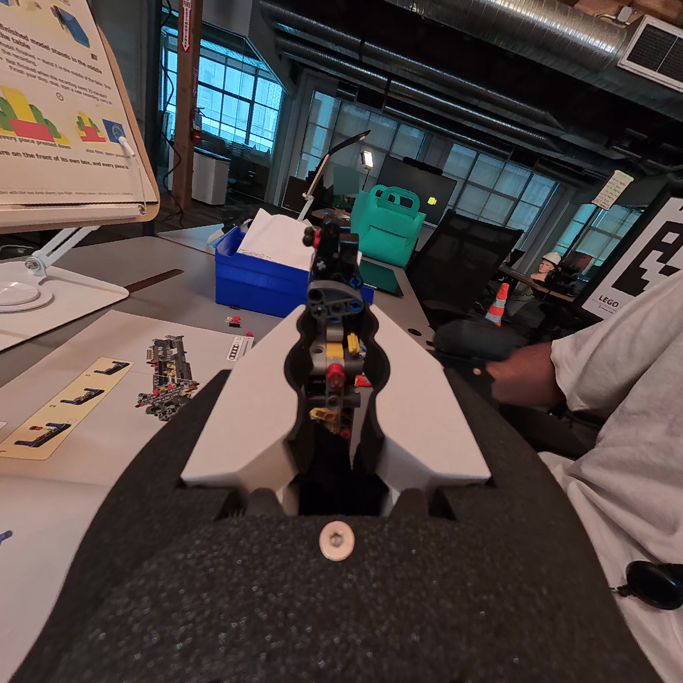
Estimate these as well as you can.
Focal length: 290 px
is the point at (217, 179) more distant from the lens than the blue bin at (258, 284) Yes.
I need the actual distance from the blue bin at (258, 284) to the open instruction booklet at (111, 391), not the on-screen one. Approximately 27.6 cm.
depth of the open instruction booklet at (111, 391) Approximately 28.1 cm.
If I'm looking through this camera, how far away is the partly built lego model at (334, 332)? Approximately 13.0 cm.
